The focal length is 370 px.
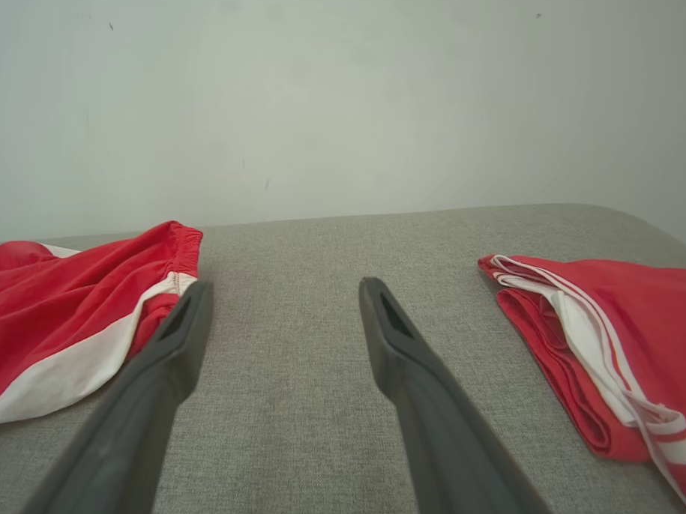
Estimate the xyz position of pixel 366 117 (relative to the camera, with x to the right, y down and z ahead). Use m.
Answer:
(0.031, -0.182, 0.484)

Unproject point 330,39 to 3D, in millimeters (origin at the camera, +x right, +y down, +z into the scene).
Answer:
(-15, -262, 438)

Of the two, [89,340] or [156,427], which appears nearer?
[156,427]

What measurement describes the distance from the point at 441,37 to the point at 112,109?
1.440 ft

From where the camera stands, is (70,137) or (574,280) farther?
(70,137)

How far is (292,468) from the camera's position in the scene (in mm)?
167

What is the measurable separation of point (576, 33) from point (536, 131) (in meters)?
0.111

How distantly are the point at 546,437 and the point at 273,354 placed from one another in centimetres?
14.4

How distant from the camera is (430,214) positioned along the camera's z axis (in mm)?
413

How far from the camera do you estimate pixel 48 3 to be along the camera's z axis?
40.6cm

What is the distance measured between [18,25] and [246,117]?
32.3 cm

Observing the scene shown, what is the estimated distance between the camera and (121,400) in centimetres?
6.5

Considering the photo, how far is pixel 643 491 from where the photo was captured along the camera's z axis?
16.6 centimetres

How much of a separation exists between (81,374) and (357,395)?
0.498ft

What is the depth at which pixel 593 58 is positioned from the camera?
0.443 m

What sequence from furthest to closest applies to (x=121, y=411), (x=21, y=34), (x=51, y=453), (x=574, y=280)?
(x=21, y=34), (x=574, y=280), (x=51, y=453), (x=121, y=411)

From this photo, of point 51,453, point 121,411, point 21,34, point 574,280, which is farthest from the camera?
point 21,34

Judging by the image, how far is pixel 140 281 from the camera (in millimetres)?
212

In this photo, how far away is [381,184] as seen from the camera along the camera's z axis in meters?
0.529

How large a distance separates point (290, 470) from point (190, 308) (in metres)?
0.114

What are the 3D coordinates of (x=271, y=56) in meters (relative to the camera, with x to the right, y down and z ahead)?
(-0.088, -0.250, 0.447)

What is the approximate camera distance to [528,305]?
0.785ft

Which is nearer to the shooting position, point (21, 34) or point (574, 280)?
point (574, 280)
